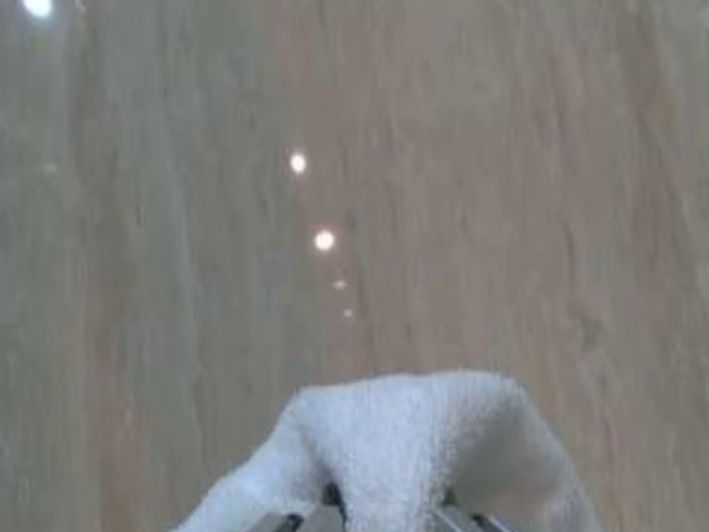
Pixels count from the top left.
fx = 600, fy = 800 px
Question: Compute the norm of the vector from the spot at pixel (72, 466) to the spot at pixel (616, 394). Report lengths in millimeters.
Answer: Close to 295 millimeters.

Question: From the camera, how far is the towel at (395, 459), in millimeters?
Answer: 195 millimeters.

Question: Say the depth of the spot at pixel (72, 466). Report lengths in millimeters.
Answer: Close to 324 millimeters.

Question: What's the distance from my viewpoint to the spot at pixel (674, 341), in millimeters?
Answer: Estimated at 324 millimeters.

Question: Is it the spot at pixel (551, 113) or the spot at pixel (689, 518) that's closer to the camera?
Answer: Going with the spot at pixel (689, 518).

Question: What depth does the camera see the spot at pixel (402, 354) at, in millimeters?
Answer: I'd estimate 326 millimeters.

Question: Give me the range from the camera to the spot at pixel (616, 394). Report lengths in millimeters.
Answer: Estimated at 318 millimeters.

Question: Give the depth of the spot at pixel (251, 185) relative to the camera. Report lengths in millimeters.
Answer: About 354 millimeters.

